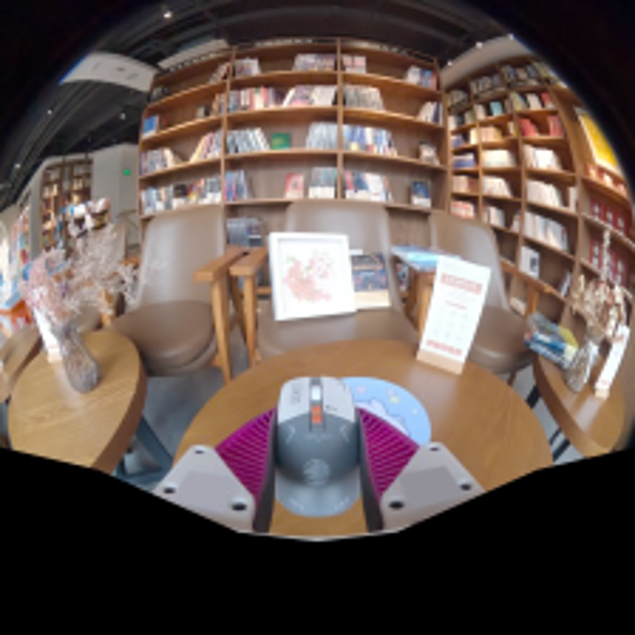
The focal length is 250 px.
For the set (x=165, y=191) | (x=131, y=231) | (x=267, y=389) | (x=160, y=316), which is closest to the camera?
(x=267, y=389)

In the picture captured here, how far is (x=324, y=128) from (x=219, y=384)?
5.859ft

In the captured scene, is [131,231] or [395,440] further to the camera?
[131,231]

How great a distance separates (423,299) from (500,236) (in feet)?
8.740

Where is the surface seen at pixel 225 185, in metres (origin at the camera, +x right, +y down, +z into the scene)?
(-0.691, -0.977, 1.578)

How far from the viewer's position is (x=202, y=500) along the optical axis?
2.37 inches

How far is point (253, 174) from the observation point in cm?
176.5

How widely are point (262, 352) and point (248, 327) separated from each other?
0.570 feet

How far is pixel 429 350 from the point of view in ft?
1.539

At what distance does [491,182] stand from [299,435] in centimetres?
318.7

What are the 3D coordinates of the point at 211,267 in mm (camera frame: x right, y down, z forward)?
(-318, -145, 683)

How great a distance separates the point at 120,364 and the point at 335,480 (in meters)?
0.532

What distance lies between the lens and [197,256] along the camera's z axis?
958 millimetres

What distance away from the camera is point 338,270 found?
34.35 inches

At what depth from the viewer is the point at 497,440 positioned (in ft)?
0.893

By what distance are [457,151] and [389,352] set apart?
3.737 metres

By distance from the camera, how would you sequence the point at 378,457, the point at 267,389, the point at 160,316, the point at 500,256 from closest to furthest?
the point at 378,457 < the point at 267,389 < the point at 160,316 < the point at 500,256

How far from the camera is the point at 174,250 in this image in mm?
946

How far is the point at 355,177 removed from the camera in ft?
5.210

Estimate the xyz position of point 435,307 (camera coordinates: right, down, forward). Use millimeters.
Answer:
(224, -17, 437)

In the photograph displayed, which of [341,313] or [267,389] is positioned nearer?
[267,389]

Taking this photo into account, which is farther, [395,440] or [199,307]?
[199,307]

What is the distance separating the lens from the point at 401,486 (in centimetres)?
7.1
